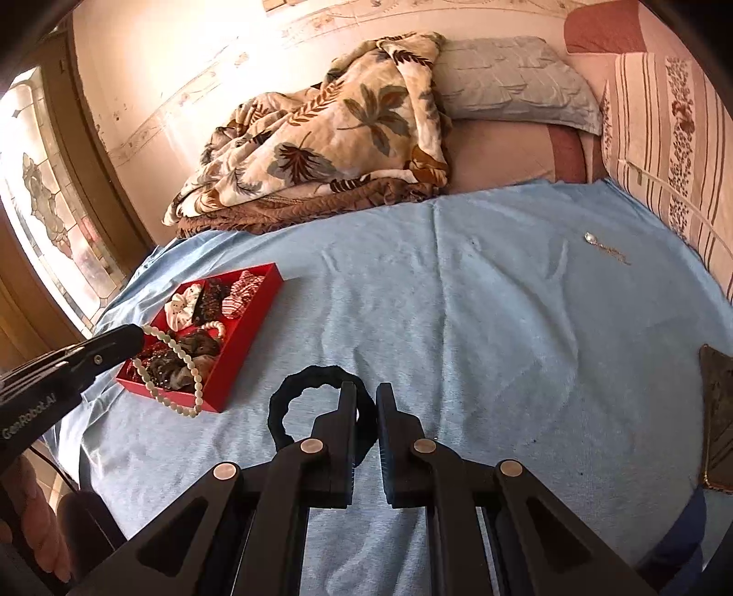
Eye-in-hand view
What's the depth to the surface at column 264, row 240? (Unit: centimetres) 58.0 centimetres
Measure the surface at column 587, row 229 to the surface at column 226, row 357, straight line. (Unit: centimetres) 53.4 centimetres
Which is nearer in depth, the surface at column 527, row 121 or the surface at column 587, row 229? the surface at column 587, row 229
Tell which is farther away: the surface at column 514, row 253 or the surface at column 171, row 206. the surface at column 171, row 206
what's the real distance the surface at column 171, row 206 to the surface at column 514, row 253
(Unit: centimetres) 101.3 centimetres
The surface at column 425, row 331 is how far from the camera? (Unit: centimetres) 28.3 centimetres
